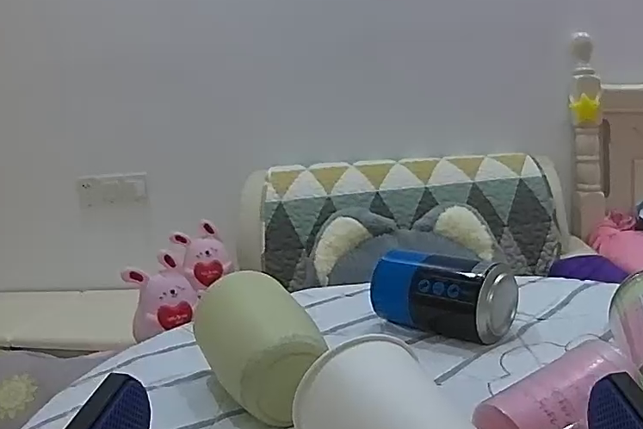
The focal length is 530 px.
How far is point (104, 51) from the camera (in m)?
1.320
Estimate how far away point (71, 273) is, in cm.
146.1
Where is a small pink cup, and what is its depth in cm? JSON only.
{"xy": [537, 419], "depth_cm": 20.9}
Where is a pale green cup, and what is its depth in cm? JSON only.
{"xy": [255, 334], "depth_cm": 31.1}
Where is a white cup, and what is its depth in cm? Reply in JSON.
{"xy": [369, 412], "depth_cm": 22.0}
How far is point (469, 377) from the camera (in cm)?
35.2
